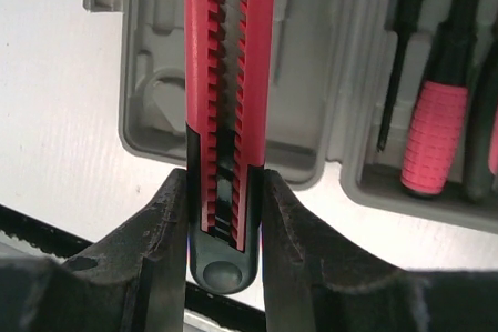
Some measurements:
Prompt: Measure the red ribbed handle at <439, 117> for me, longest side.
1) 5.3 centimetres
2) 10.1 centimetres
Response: 1)

